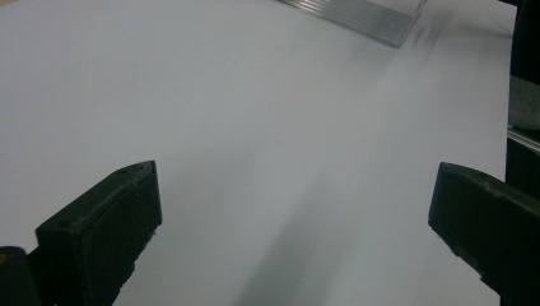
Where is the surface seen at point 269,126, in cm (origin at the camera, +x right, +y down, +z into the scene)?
(-0.1, -2.2, 23.3)

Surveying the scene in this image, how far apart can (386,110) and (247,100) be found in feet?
0.43

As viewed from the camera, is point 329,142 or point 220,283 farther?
point 329,142

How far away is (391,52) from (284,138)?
191mm

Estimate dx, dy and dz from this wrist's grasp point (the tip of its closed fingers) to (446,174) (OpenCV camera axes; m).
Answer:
(0.044, -0.001, -0.030)

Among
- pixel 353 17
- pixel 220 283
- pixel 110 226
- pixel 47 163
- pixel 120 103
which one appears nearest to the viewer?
pixel 110 226

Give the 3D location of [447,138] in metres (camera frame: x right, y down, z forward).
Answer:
(0.162, -0.014, 0.250)

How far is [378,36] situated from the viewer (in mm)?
337

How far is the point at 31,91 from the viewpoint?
0.741 ft

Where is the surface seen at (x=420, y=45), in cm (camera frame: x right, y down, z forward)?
(18.6, -13.3, 33.8)

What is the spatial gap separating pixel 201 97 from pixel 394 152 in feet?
0.56

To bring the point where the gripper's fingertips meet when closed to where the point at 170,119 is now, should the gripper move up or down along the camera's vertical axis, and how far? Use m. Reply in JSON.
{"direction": "up", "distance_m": 0.035}

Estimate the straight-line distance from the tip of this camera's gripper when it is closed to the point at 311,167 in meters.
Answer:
0.10

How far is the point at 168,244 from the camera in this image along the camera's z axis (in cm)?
16.9

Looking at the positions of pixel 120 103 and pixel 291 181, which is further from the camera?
pixel 120 103

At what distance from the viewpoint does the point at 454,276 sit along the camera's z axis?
0.18 m

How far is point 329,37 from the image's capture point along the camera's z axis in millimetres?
323

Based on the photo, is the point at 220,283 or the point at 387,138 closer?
the point at 220,283

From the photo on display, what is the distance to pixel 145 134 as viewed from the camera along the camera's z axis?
0.21 meters

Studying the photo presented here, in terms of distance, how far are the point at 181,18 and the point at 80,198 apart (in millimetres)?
302

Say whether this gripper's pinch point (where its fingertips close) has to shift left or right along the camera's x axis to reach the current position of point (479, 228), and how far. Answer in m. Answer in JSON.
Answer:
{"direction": "right", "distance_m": 0.047}

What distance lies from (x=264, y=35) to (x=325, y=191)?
0.20 meters

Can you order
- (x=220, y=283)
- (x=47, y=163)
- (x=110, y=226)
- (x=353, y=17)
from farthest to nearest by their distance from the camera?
(x=353, y=17)
(x=47, y=163)
(x=220, y=283)
(x=110, y=226)

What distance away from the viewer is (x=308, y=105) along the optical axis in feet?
0.83

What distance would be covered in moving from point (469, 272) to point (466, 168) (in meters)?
0.14

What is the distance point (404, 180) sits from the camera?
0.22 metres

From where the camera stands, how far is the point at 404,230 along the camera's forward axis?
0.19 metres
